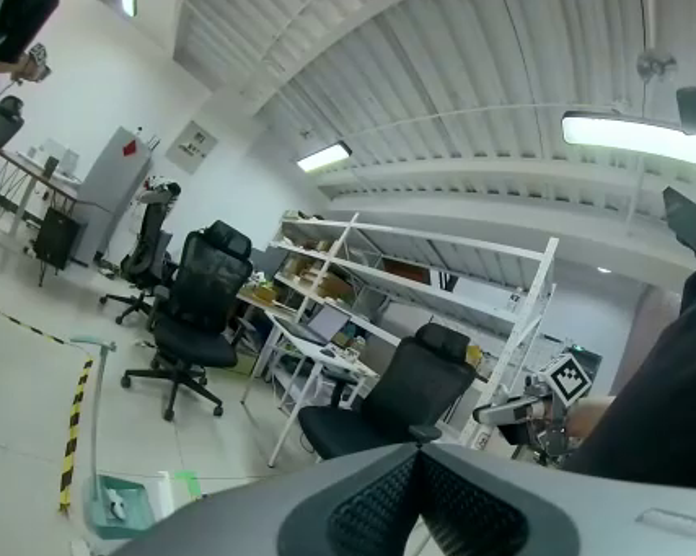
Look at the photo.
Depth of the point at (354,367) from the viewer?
I'd estimate 144.7 cm.
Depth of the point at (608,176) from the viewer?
I'd estimate 117.0 cm.
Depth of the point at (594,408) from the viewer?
I'd estimate 22.1 cm.
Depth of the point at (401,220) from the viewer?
I'd estimate 340.5 cm.
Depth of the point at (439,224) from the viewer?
I'd estimate 290.8 cm.
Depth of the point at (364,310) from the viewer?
I'd estimate 412.5 cm.
